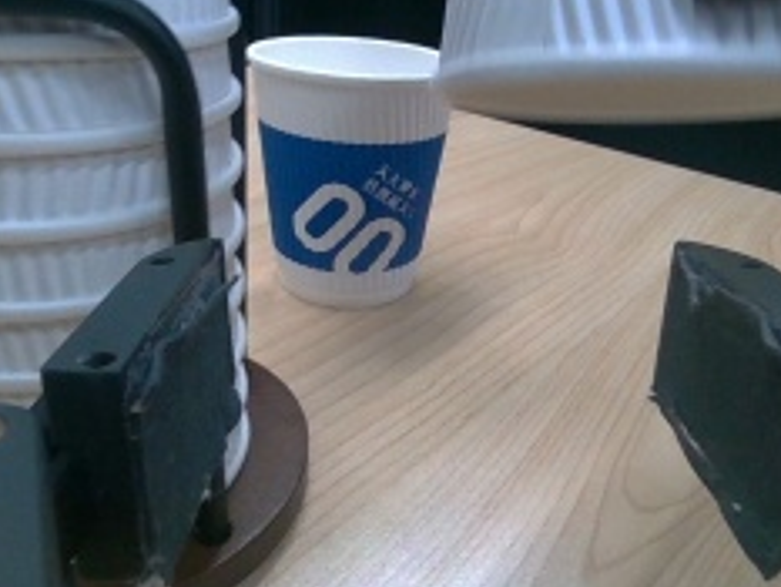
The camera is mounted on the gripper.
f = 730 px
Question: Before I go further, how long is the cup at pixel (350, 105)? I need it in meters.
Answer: 0.108 meters

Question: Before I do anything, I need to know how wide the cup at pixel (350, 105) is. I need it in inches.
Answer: 2.6 inches

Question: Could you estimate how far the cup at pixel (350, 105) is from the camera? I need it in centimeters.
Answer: 23.9 centimeters

